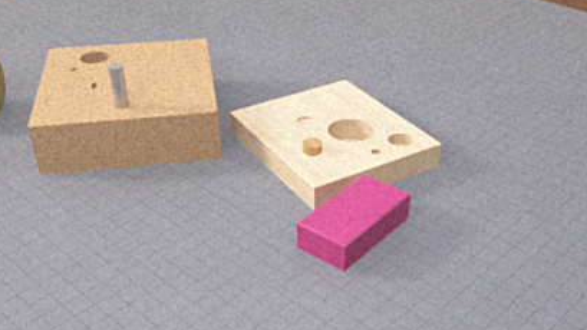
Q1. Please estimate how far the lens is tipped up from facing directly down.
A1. about 58°

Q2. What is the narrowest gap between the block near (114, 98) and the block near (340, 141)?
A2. about 1.2cm

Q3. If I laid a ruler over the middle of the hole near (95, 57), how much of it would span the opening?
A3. about 2.9cm

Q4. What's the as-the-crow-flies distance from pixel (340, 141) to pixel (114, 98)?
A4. about 19.8cm

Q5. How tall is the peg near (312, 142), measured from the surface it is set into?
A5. about 0.8cm

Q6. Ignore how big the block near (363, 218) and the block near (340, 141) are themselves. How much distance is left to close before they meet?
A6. about 0.7cm

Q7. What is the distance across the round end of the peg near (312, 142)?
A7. about 1.7cm

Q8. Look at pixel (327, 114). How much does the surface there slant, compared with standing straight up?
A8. about 90°

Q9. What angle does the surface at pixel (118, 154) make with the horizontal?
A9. about 90°

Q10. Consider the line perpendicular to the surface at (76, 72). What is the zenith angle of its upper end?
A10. about 0°

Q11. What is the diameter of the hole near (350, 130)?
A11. about 4.2cm

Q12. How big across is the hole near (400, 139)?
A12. about 2.3cm

